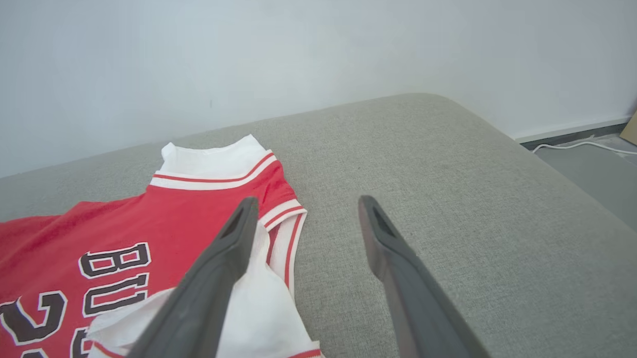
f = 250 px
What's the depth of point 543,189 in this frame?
Approx. 253 millimetres.
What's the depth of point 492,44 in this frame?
Approx. 555 millimetres.
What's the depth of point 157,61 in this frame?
Approx. 486 millimetres.
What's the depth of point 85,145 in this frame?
Approx. 566 millimetres.
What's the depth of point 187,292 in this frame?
Approx. 67 millimetres.
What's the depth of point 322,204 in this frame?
Approx. 258 millimetres.
